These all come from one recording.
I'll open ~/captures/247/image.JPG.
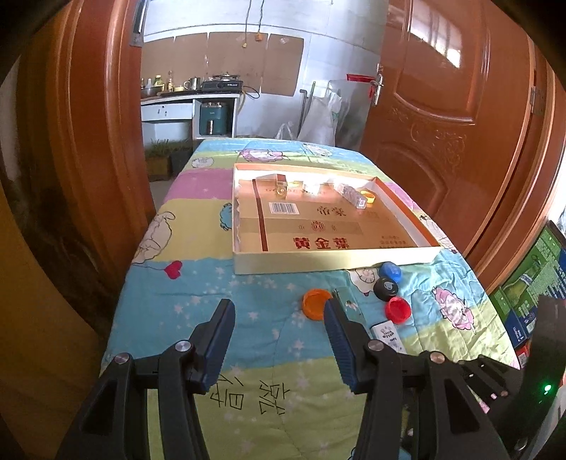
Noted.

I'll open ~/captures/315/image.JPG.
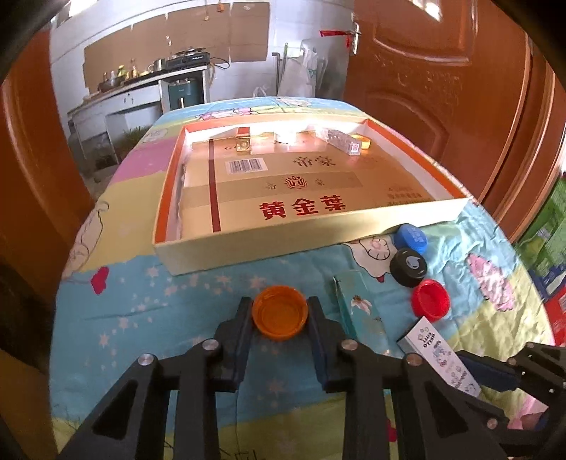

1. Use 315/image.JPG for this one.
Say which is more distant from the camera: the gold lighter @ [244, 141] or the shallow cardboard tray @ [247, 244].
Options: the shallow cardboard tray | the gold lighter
the gold lighter
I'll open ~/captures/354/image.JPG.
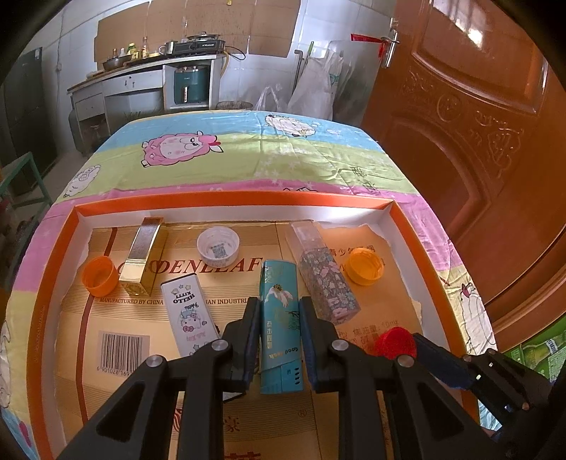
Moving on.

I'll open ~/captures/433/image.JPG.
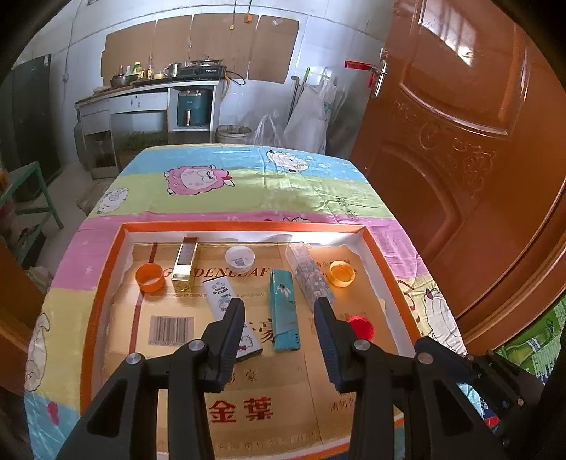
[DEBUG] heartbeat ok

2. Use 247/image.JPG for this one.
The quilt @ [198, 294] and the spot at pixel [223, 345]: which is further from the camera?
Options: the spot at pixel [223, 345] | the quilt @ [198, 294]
the quilt @ [198, 294]
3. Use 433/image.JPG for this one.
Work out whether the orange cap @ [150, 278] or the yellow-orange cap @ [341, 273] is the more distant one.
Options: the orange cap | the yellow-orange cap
the yellow-orange cap
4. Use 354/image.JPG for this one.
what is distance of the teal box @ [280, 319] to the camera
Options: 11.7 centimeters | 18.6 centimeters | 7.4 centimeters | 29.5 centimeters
11.7 centimeters
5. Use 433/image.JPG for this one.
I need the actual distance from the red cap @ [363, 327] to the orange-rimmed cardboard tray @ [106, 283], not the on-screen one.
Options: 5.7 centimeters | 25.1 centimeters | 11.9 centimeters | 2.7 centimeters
25.1 centimeters
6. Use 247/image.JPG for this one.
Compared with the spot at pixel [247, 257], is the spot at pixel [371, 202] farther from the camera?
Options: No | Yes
Yes
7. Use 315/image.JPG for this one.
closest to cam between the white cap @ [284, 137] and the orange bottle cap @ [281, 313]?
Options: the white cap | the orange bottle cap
the orange bottle cap
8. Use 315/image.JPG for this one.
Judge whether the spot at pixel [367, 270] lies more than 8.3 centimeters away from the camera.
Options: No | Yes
Yes
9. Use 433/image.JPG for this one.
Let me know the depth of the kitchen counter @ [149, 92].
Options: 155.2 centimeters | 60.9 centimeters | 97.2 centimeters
97.2 centimeters
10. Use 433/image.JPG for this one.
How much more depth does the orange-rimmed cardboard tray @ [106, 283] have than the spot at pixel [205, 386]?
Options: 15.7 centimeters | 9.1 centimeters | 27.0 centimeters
9.1 centimeters
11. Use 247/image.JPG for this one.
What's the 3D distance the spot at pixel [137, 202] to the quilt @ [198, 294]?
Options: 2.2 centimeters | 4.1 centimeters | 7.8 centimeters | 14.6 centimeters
14.6 centimeters
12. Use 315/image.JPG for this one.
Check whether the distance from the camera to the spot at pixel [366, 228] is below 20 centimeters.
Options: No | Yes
Yes
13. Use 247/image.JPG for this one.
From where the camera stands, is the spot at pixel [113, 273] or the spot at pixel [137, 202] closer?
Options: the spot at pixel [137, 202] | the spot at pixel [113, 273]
the spot at pixel [113, 273]
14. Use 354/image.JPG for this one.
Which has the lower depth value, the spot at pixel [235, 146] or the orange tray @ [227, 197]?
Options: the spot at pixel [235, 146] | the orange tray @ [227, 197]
the orange tray @ [227, 197]
